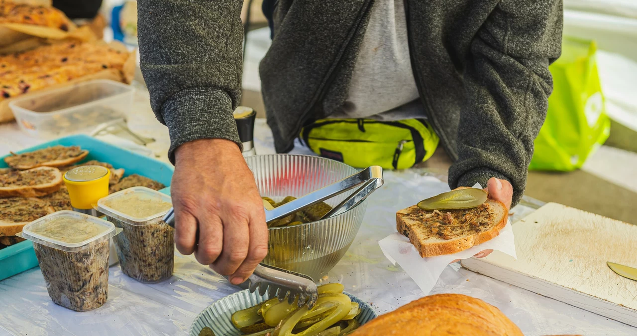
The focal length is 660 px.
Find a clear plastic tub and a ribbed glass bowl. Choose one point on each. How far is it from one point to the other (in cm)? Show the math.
Clear plastic tub: pixel (72, 108), depth: about 118.9 cm
Ribbed glass bowl: pixel (309, 236), depth: about 69.0 cm
Difference in the image plane: about 47.1 cm
Depth difference = 118.9 - 69.0 = 49.9 cm
Distance = sqrt(difference in the image plane^2 + depth difference^2) = sqrt(47.1^2 + 49.9^2) = 68.6 cm
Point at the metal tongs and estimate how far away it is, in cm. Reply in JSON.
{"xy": [293, 278], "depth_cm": 64.0}
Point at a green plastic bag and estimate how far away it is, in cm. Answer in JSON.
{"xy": [572, 110], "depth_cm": 175.3}
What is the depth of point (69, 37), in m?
1.47
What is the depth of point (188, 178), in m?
0.62
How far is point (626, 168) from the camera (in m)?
1.94
